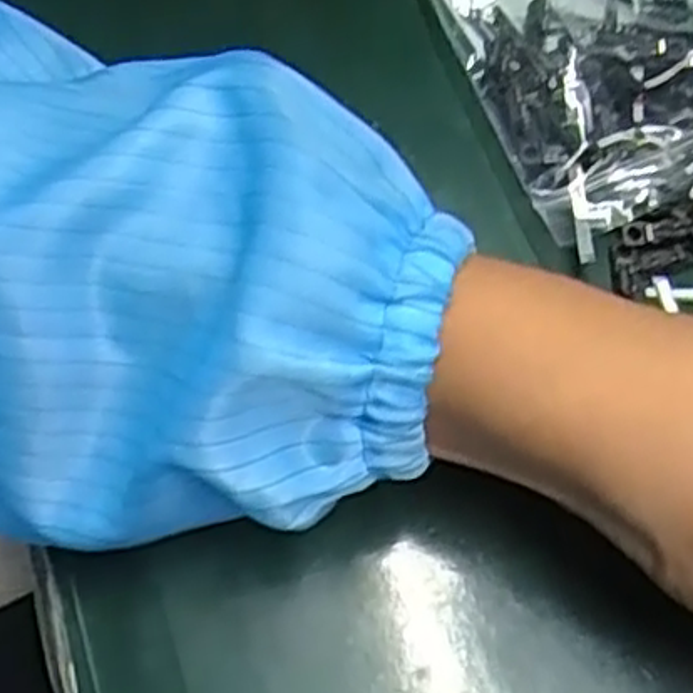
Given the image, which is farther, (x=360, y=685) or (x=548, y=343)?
(x=360, y=685)

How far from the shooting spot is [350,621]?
9.35 inches

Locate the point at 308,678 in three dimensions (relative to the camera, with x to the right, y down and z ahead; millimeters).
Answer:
(-8, 72, 233)

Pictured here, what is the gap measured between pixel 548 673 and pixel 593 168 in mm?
126

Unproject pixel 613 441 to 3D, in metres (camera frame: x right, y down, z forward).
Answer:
(0.047, 0.017, 0.183)

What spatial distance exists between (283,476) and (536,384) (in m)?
0.051

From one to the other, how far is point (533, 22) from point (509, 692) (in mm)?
186

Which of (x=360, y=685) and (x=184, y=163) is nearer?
(x=184, y=163)

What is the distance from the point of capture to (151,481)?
0.657 feet

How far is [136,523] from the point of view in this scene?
0.214m

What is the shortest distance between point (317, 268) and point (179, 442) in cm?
4.1

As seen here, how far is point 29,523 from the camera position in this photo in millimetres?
222

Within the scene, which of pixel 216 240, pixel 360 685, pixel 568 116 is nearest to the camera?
pixel 216 240

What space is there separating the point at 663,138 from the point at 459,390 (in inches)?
4.81

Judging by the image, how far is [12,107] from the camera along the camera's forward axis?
0.226 metres

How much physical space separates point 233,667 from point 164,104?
0.122 metres

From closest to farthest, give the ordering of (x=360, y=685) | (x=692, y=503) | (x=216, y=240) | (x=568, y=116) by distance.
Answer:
(x=692, y=503), (x=216, y=240), (x=360, y=685), (x=568, y=116)

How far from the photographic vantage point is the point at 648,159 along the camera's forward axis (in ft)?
0.886

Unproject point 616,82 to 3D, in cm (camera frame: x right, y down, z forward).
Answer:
(7.6, -7.4, 28.5)

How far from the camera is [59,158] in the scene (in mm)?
207

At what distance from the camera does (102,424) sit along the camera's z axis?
8.40 inches

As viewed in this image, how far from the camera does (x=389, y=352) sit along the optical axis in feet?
0.614

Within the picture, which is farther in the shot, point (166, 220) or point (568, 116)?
point (568, 116)
